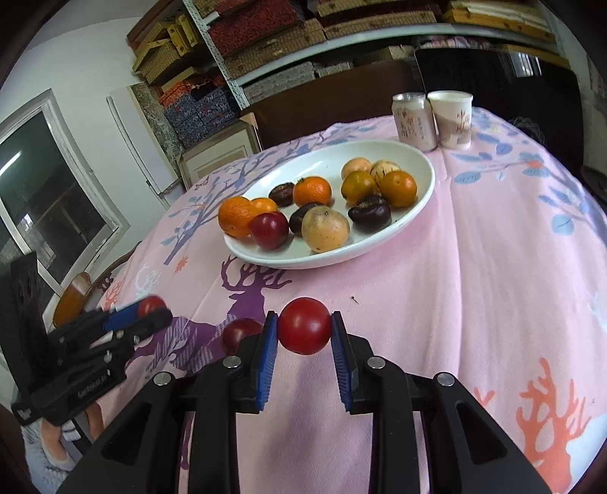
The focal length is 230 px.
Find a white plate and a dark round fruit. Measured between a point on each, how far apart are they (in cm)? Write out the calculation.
White plate: at (325, 162), depth ≈ 35.2 cm
Dark round fruit: at (296, 218), depth ≈ 23.7 cm
Gap across the image ≈ 12.2 cm
Depth gap = 35.2 - 23.7 = 11.5 cm
Straight-line distance = √(gap across the image² + depth gap²) = √(12.2² + 11.5²) = 16.8 cm
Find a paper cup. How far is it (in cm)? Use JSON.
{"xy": [452, 107], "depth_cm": 22.4}
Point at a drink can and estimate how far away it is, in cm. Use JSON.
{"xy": [412, 110], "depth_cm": 26.1}
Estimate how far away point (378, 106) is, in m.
0.87
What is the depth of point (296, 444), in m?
0.11
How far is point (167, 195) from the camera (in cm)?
133.4
